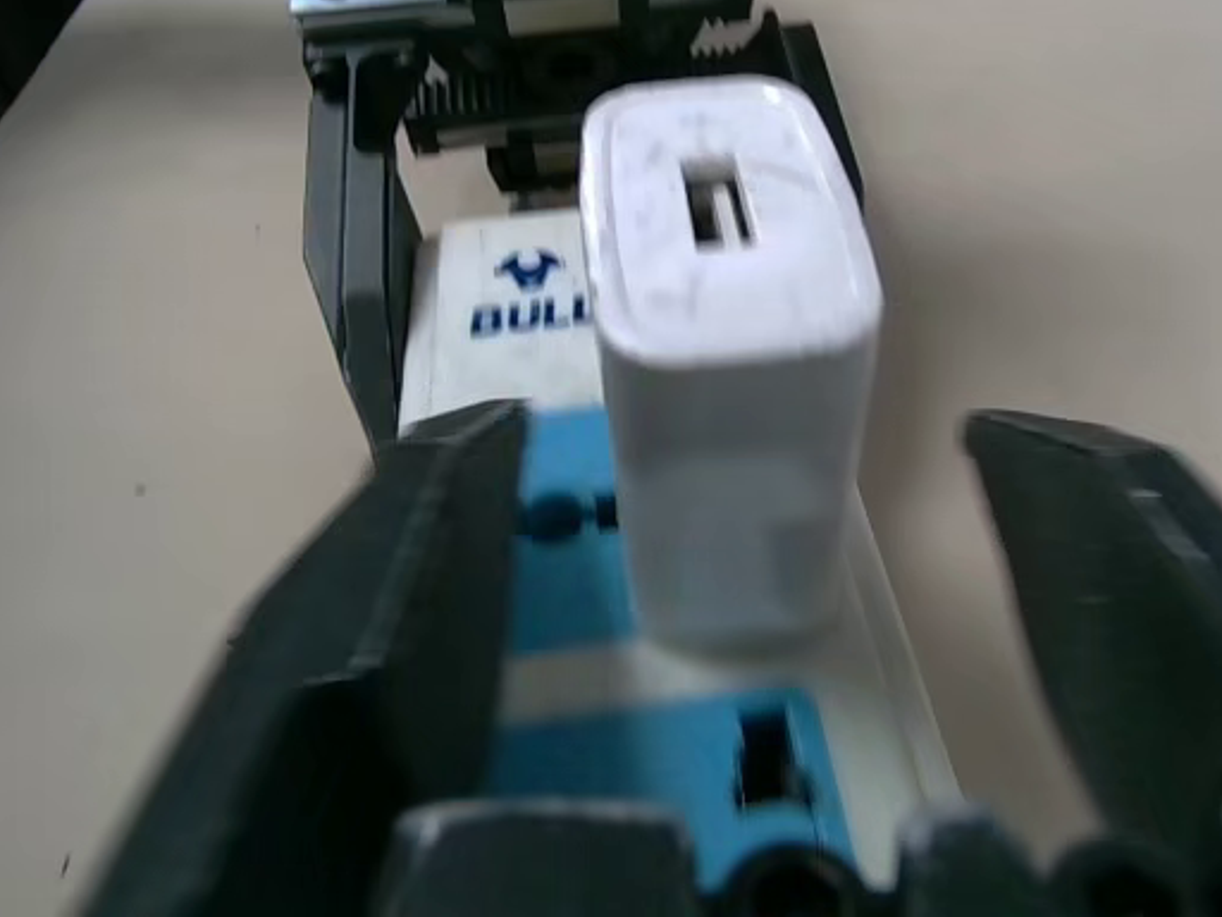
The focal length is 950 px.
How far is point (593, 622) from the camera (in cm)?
10.4
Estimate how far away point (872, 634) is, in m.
0.105
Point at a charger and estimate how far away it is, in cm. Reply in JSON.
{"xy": [733, 368], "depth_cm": 7.9}
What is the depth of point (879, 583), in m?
0.108
